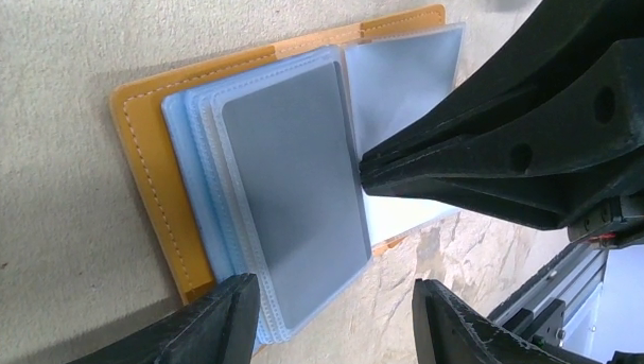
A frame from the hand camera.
How far does the camera sit from the grey credit card at (x=296, y=188)?
16.1 centimetres
How far does the camera sit from the spot at (x=76, y=242)?
12.6 centimetres
How far does the camera sit from the spot at (x=301, y=16)?
16.7 centimetres
How far does the camera sit from the spot at (x=400, y=105)?
20.3 centimetres
How far does the camera sit from the spot at (x=562, y=153)?
10.7 centimetres
